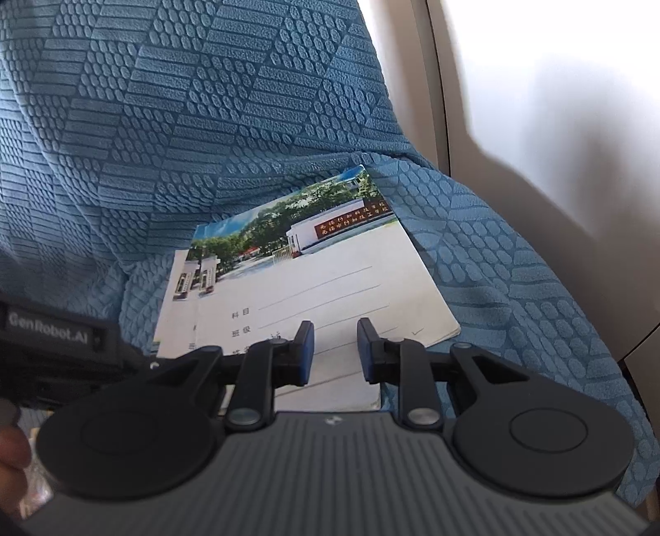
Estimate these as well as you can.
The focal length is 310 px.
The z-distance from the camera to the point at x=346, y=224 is 19.5 cm.
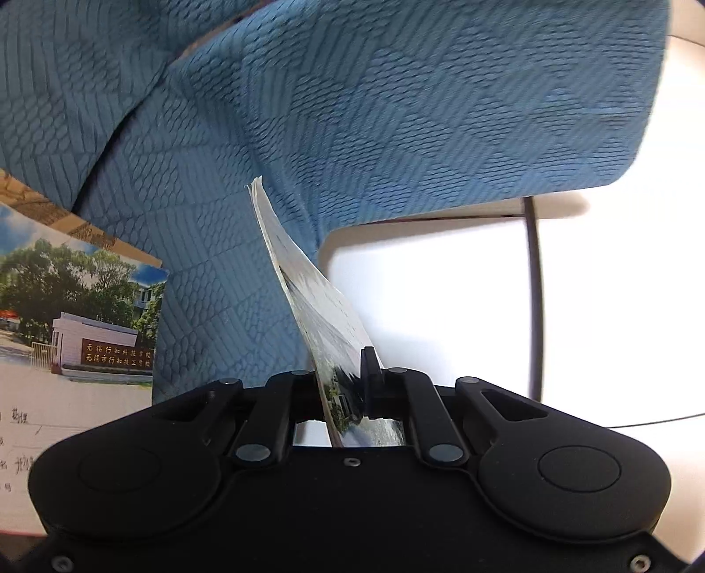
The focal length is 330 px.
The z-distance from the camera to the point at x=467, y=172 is 39.1 cm.
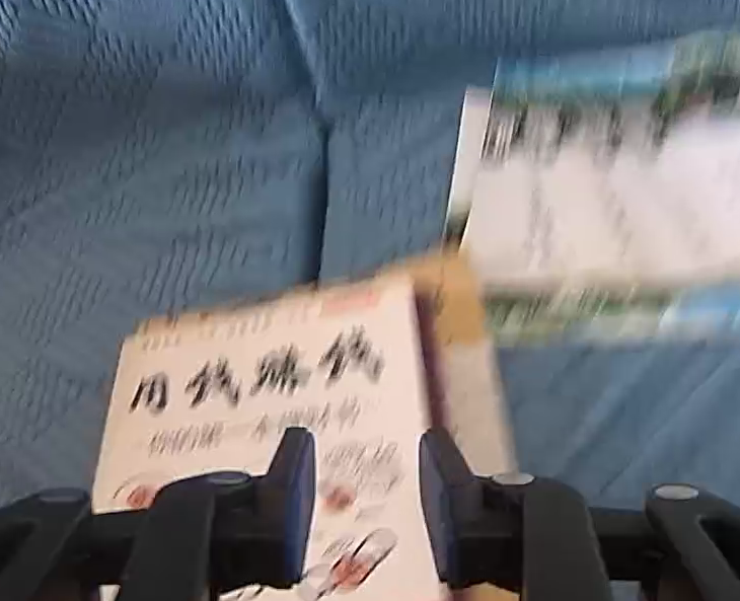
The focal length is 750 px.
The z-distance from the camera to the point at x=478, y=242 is 38.2 cm.
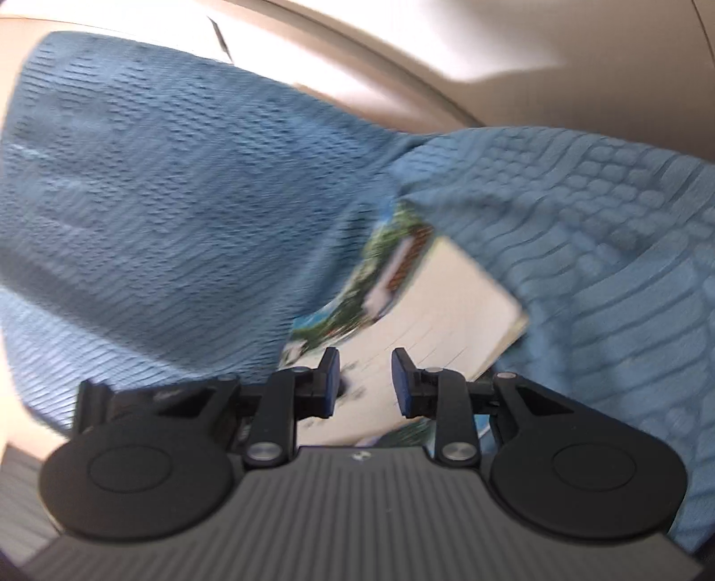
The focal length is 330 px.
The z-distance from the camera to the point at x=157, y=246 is 25.3 cm.
